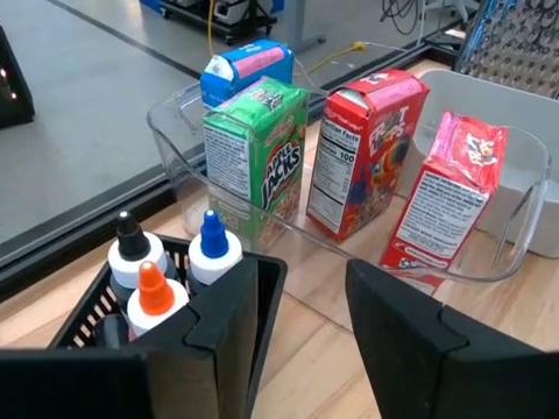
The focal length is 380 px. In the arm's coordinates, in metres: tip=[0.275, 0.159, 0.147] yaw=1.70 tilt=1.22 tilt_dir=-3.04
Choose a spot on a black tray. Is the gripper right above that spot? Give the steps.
Black tray: at (97, 304)
Going straight down, the gripper lands: below the image
Error right in the image ≈ -0.108 m
Error up in the image ≈ 0.066 m
Image right, in the arm's axes = (cos(yaw), sin(yaw)) = (cos(1.70), sin(1.70)) = (-0.129, 0.992)
Image up, in the arm's axes = (-sin(yaw), cos(yaw)) = (-0.992, -0.129)
Move = error right × image right + error up × image up = -0.108 × (-0.129, 0.992) + 0.066 × (-0.992, -0.129) = (-0.052, -0.116) m
Goal = tip + move = (0.275, 0.159) + (-0.052, -0.116) = (0.223, 0.043) m
Distance to move = √((-0.052)² + (-0.116)²) = 0.127 m
Lined up (within 0.02 m)? 0.127 ≥ 0.02, so no
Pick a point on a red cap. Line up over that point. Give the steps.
Red cap: at (156, 292)
Going straight down, the gripper lands: below the image
Error right in the image ≈ -0.057 m
Error up in the image ≈ 0.030 m
Image right, in the arm's axes = (cos(yaw), sin(yaw)) = (cos(1.70), sin(1.70)) = (-0.129, 0.992)
Image up, in the arm's axes = (-sin(yaw), cos(yaw)) = (-0.992, -0.129)
Move = error right × image right + error up × image up = -0.057 × (-0.129, 0.992) + 0.030 × (-0.992, -0.129) = (-0.022, -0.060) m
Goal = tip + move = (0.275, 0.159) + (-0.022, -0.060) = (0.253, 0.099) m
Distance to move = √((-0.022)² + (-0.060)²) = 0.064 m
Lined up to begin with (within 0.02 m)? 0.064 ≥ 0.02, so no
